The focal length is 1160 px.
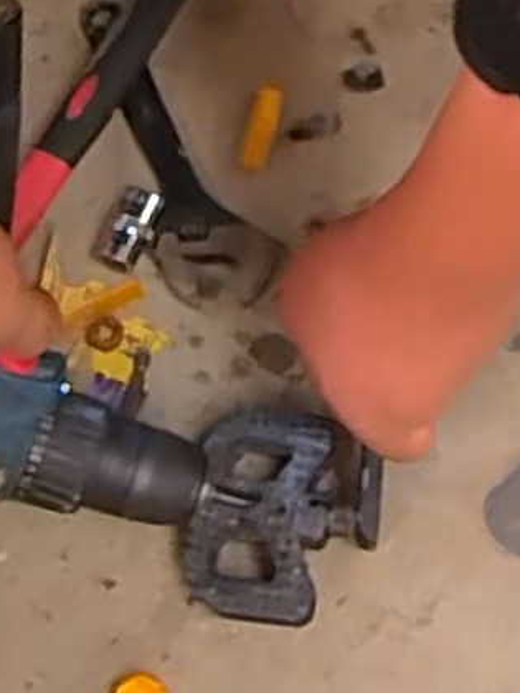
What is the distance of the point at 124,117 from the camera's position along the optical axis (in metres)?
0.595

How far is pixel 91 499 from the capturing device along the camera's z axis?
1.523 ft

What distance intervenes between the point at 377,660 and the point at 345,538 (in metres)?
0.051

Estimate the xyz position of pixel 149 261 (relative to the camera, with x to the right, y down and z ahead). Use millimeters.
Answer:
(-53, -42, 566)

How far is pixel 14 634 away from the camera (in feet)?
1.664

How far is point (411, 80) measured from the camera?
0.610 m

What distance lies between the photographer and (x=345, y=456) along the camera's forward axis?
1.683ft

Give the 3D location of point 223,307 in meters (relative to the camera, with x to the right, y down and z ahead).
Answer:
(-0.017, -0.019, 0.562)

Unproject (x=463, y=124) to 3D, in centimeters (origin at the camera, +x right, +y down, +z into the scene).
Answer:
(5.5, -6.0, 30.6)

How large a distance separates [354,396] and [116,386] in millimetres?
157

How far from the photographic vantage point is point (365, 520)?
488mm

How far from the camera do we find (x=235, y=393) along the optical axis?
21.20 inches

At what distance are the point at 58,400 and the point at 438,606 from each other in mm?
180

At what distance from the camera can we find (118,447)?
463 mm

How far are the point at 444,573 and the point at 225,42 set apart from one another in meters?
0.303

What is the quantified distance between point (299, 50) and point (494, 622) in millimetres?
312

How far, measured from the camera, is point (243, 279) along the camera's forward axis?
55.3cm

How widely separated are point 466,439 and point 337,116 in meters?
0.189
